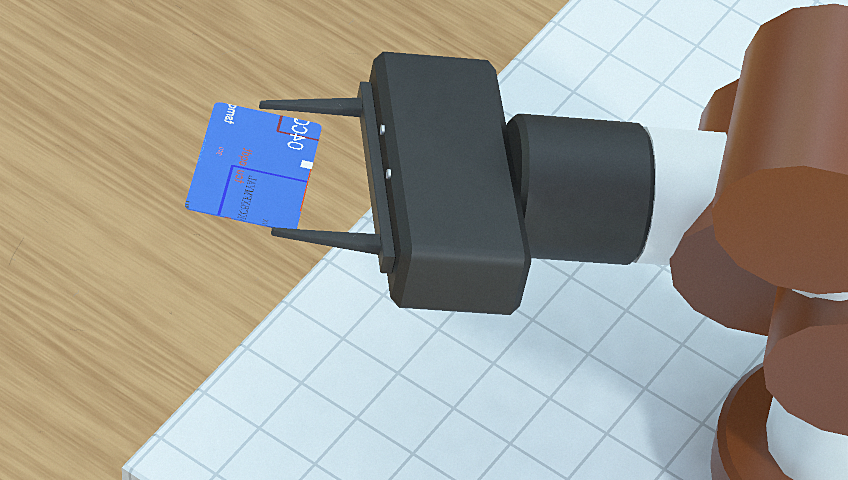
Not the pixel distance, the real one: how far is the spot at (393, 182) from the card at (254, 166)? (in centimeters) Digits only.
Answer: 7
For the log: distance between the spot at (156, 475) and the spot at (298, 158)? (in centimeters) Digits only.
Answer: 19
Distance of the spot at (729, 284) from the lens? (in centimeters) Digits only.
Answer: 160
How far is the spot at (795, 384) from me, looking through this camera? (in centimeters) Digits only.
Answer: 153
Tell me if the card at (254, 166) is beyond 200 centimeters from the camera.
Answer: No.
